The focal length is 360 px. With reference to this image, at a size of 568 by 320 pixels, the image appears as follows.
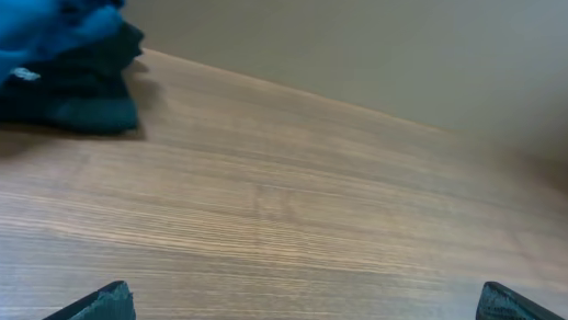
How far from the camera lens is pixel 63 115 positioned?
1.131 ft

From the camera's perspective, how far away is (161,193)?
0.335m

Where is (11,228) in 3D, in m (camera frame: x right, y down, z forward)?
(-0.194, 0.049, 0.264)

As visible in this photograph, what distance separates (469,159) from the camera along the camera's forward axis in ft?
2.092

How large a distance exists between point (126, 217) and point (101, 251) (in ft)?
0.124

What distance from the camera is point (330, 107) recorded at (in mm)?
613

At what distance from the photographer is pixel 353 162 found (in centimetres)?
49.3

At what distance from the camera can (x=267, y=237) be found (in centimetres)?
33.2

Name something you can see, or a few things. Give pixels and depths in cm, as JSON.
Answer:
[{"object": "wooden desk", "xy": [319, 217], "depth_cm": 37.7}, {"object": "beige wall", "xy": [419, 42], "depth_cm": 59.4}, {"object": "darker garment", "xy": [72, 91], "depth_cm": 36.2}]

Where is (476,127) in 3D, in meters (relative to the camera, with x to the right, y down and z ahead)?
(0.402, -0.068, 0.717)

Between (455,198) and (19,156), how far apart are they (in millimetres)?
518

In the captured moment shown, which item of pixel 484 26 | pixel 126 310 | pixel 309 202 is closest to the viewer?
pixel 126 310

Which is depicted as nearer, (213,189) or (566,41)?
(213,189)

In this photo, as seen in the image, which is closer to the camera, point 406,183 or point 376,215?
point 376,215

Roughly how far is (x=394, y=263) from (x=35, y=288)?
0.300 meters

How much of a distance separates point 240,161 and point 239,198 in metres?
0.062

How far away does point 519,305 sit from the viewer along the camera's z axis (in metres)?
0.073

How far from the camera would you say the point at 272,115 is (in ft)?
1.724
